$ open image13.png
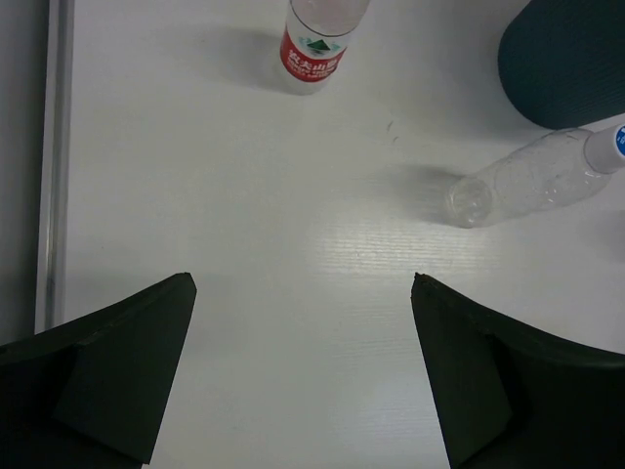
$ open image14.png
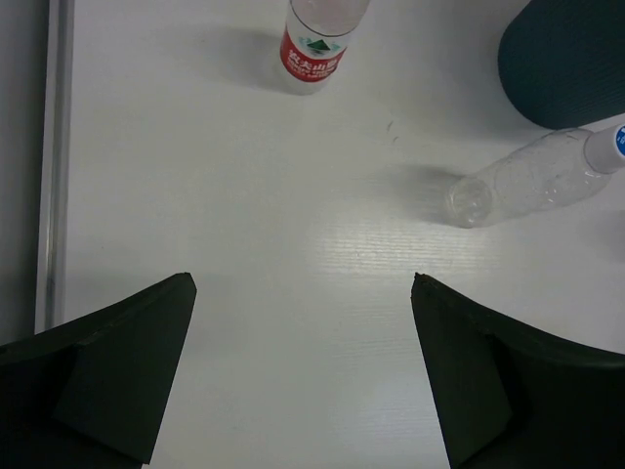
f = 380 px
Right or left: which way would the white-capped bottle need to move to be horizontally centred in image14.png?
left
